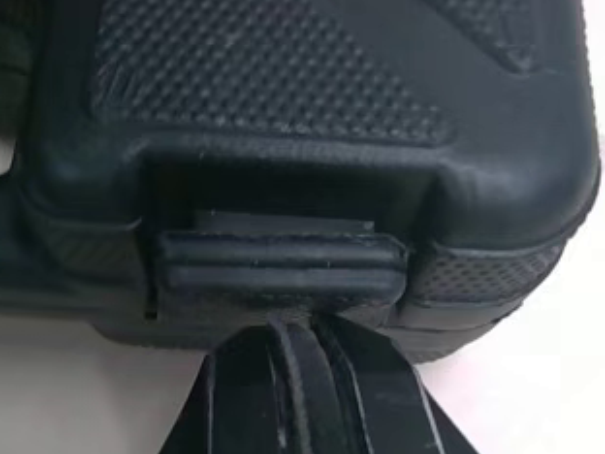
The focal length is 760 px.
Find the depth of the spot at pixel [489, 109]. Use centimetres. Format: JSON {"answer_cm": 8.9}
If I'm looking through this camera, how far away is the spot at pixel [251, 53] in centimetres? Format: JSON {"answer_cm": 8.6}
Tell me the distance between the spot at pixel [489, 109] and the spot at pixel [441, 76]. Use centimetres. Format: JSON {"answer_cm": 0.7}
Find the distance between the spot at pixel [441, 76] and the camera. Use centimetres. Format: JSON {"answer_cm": 8.8}
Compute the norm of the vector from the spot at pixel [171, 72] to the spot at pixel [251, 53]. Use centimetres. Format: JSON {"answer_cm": 0.9}
